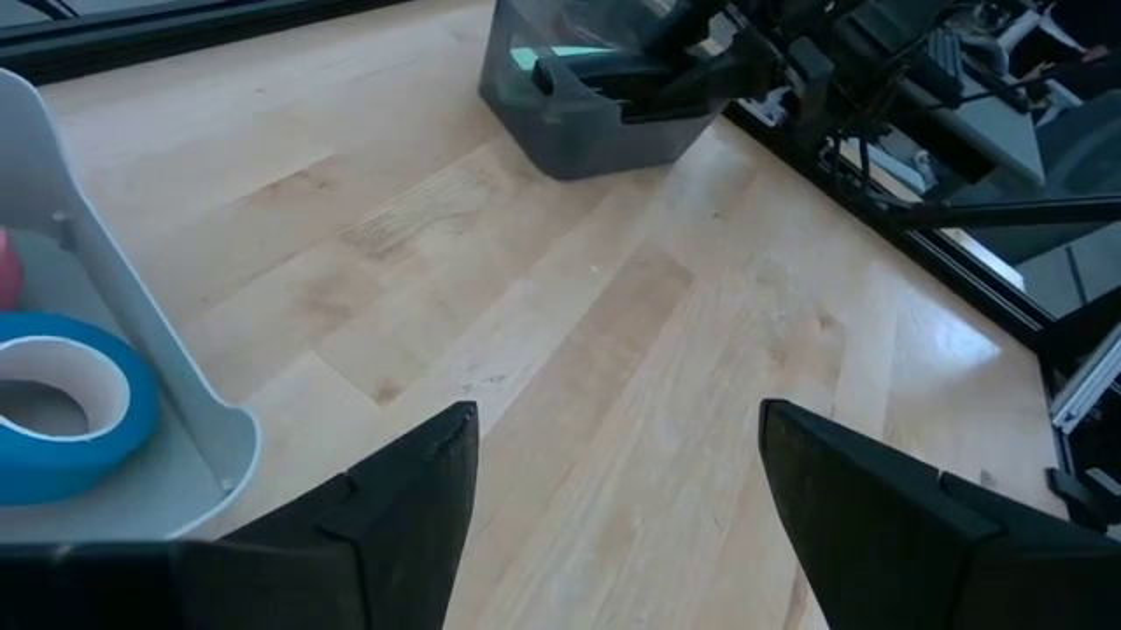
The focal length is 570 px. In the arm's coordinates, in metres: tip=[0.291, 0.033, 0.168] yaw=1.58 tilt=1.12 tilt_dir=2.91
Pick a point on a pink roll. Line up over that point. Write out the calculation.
Pink roll: at (9, 296)
Going straight down, the gripper lands at: (403, 619)
Offset right in the image ≈ -0.165 m
Offset up in the image ≈ 0.080 m
Image right, in the arm's axes = (cos(yaw), sin(yaw)) = (cos(1.58), sin(1.58)) = (-0.009, 1.000)
Image up, in the arm's axes = (-sin(yaw), cos(yaw)) = (-1.000, -0.009)
Move = offset right × image right + offset up × image up = -0.165 × (-0.009, 1.000) + 0.080 × (-1.000, -0.009) = (-0.079, -0.166) m
Goal = tip + move = (0.291, 0.033) + (-0.079, -0.166) = (0.212, -0.133) m
Distance to move = √((-0.079)² + (-0.166)²) = 0.184 m
Lined up before the move (within 0.02 m)? 0.184 ≥ 0.02, so no
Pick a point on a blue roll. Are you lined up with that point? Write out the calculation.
Blue roll: at (60, 352)
Going straight down, the gripper lands at: (403, 619)
Offset right in the image ≈ -0.144 m
Offset up in the image ≈ 0.065 m
Image right, in the arm's axes = (cos(yaw), sin(yaw)) = (cos(1.58), sin(1.58)) = (-0.009, 1.000)
Image up, in the arm's axes = (-sin(yaw), cos(yaw)) = (-1.000, -0.009)
Move = offset right × image right + offset up × image up = -0.144 × (-0.009, 1.000) + 0.065 × (-1.000, -0.009) = (-0.064, -0.145) m
Goal = tip + move = (0.291, 0.033) + (-0.064, -0.145) = (0.227, -0.112) m
Distance to move = √((-0.064)² + (-0.145)²) = 0.158 m
Lined up (within 0.02 m)? 0.158 ≥ 0.02, so no
